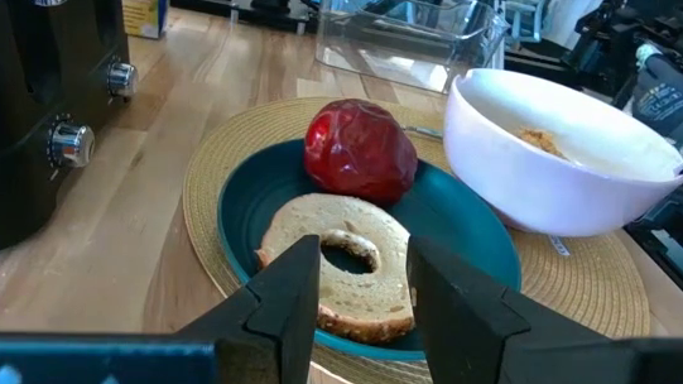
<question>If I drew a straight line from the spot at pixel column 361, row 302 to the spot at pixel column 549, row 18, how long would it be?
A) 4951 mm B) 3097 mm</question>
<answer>A</answer>
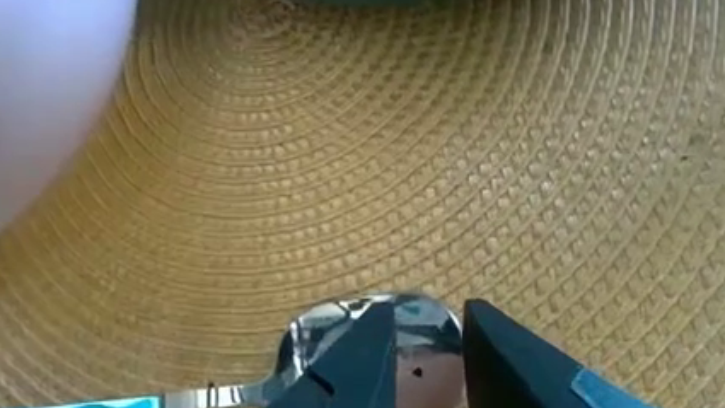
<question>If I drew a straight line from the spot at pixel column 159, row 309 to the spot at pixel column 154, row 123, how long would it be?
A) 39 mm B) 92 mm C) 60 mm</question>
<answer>C</answer>
